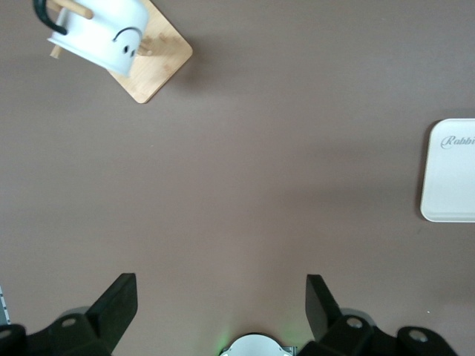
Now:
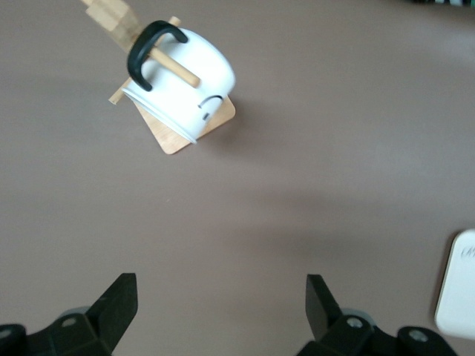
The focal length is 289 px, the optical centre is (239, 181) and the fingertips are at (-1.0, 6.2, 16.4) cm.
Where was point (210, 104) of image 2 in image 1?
[126, 37]
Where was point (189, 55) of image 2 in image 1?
out of view
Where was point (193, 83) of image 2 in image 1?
[86, 15]
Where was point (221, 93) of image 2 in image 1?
[134, 24]
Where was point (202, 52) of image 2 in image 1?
out of view
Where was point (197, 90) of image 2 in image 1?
[105, 25]
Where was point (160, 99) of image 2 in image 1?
[79, 41]
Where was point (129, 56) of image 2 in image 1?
[32, 5]
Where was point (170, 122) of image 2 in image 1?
[98, 62]
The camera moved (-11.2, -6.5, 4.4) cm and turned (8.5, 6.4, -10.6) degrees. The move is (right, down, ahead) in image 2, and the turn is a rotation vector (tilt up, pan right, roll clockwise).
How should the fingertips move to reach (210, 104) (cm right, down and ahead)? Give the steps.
Same point in image 1: (126, 37)
Lens distortion: small
Without the rotation = (126, 37) rotated by (-8.5, -6.4, 10.6) degrees = (121, 62)
Disparity in x = 121 − 210 = -89 px
Pixels from centre = 121 − 239 = -118 px
Depth = (focal length × move right − pixels from centre × move ahead) / disparity = (289 × (-11.2) − (-118) × 4.4) / (-89) = (-3236.8 − (-519.2)) / (-89) = -2717.6 / (-89) = 30.5 cm
Right of the camera = (x − centre x) × depth / focal length = (210 − 239) × 30.5 / 289 = -3.1 cm
Down from the camera = (y − centre y) × depth / focal length = (104 − 181) × 30.5 / 289 = -8.1 cm
Offset = (right, down, depth) − fingertips = (-3.1, -8.1, 30.5) − (-1.0, 6.2, 16.4) = (-2.1, -14.3, 14.1) cm
Would the fingertips close on that exact spot? no
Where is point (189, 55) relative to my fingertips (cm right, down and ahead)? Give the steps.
Same point in image 1: out of view, so can't triangulate
Estimated depth ≈ 27.3 cm
Right of the camera = (x − centre x) × depth / focal length = (189 − 239) × 27.3 / 289 = -4.7 cm
Down from the camera = (y − centre y) × depth / focal length = (55 − 181) × 27.3 / 289 = -11.9 cm
Offset = (right, down, depth) − fingertips = (-4.7, -11.9, 27.3) − (-1.0, 6.2, 16.4) = (-3.7, -18.1, 10.9) cm
Would the fingertips close on that exact spot? no
